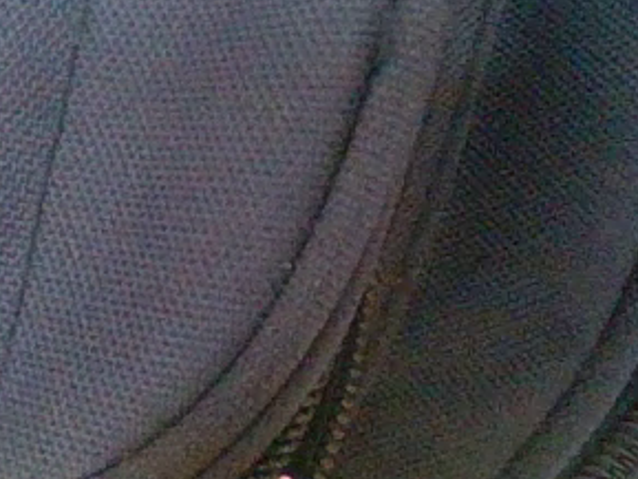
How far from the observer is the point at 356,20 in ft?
0.25

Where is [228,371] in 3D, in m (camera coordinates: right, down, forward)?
(-0.008, 0.012, 0.077)

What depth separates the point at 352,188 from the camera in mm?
76

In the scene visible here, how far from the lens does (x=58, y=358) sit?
7.6 cm

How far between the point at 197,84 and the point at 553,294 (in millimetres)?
46

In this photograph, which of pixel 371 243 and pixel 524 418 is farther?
pixel 524 418

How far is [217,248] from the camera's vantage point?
0.08 meters

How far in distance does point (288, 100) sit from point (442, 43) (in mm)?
14

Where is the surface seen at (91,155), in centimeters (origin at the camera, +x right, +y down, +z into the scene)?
(-2.0, -0.7, 7.7)

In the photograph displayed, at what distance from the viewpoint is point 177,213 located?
0.08m

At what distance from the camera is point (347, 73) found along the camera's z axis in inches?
2.97

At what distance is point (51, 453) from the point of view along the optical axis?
7.6cm

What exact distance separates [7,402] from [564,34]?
66 millimetres

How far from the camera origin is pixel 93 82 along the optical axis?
0.251 feet

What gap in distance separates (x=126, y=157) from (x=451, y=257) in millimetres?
39

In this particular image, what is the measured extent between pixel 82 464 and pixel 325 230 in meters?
0.03

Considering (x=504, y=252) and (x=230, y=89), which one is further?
(x=504, y=252)

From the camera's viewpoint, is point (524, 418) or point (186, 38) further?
point (524, 418)

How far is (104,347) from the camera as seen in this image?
76 mm

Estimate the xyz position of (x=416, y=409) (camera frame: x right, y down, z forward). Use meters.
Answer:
(0.011, 0.019, 0.099)

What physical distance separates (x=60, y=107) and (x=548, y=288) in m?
0.06
